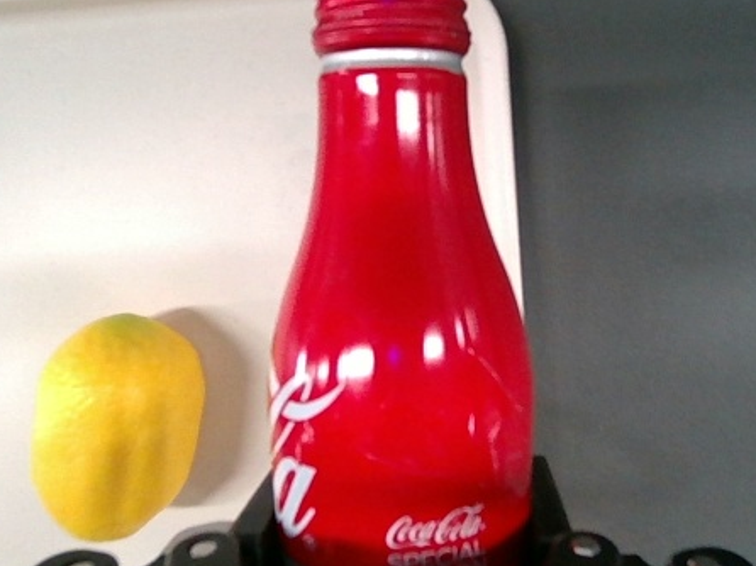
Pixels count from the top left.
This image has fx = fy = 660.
the bottle seen at (400, 373) range from camera (centimetres): 10.5
gripper opening for the yellow lemon seen at (119, 410) (centimetres): 5.3
the yellow lemon seen at (119, 410) estimated length (centimetres): 7.6
the tray seen at (107, 139) distance from the yellow lemon seen at (119, 410) (centimetres): 10.1
the yellow lemon seen at (119, 410) depth (centimetres): 21.1
